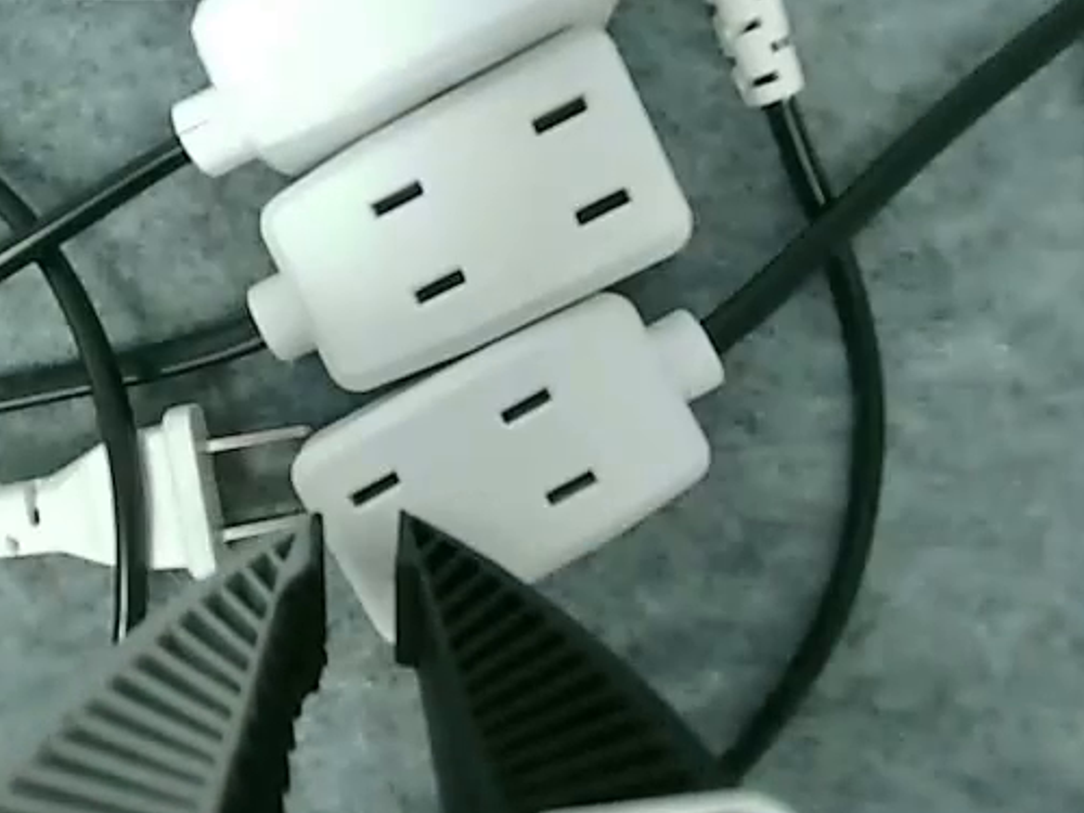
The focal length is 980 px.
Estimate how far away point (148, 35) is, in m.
0.118
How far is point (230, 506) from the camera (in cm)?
12.6
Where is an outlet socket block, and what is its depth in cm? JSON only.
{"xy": [519, 428], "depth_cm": 11.0}
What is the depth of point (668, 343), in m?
0.112
